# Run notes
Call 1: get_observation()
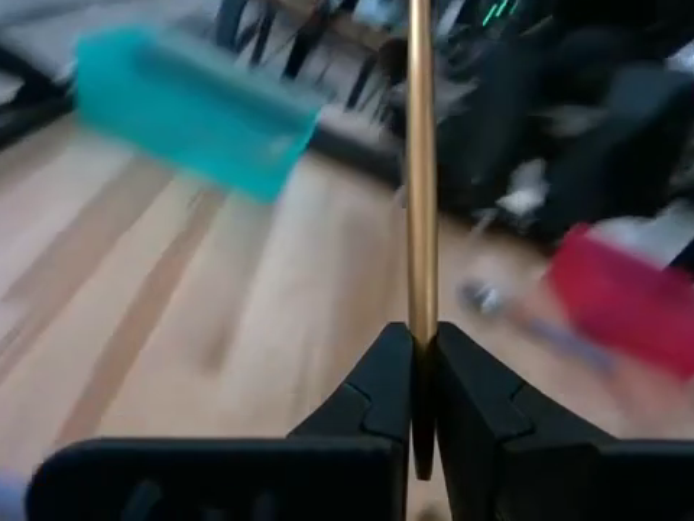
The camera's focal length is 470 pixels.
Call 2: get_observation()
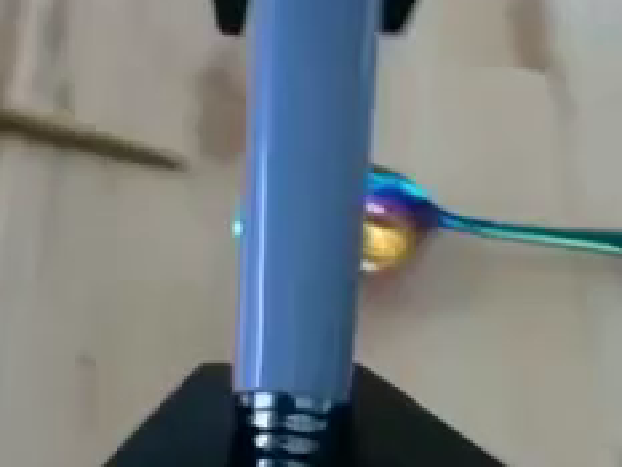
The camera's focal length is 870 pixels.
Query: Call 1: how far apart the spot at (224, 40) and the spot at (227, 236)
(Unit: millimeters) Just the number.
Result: 1338
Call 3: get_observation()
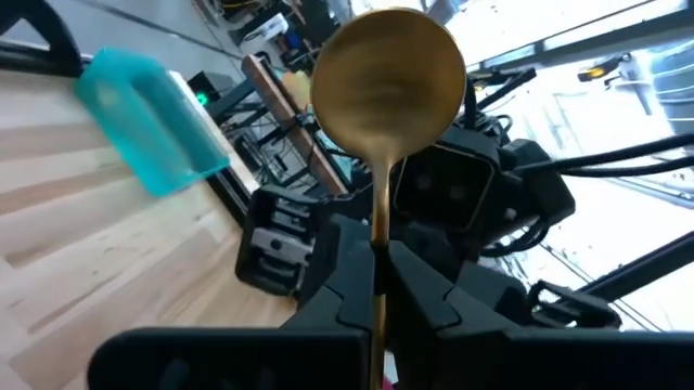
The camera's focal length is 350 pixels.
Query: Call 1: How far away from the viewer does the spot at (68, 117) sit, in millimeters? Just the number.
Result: 397
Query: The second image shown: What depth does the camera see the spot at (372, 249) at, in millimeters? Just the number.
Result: 245
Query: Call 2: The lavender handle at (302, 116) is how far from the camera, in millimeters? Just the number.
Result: 94
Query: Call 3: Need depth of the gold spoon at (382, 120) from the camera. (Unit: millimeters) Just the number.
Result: 94
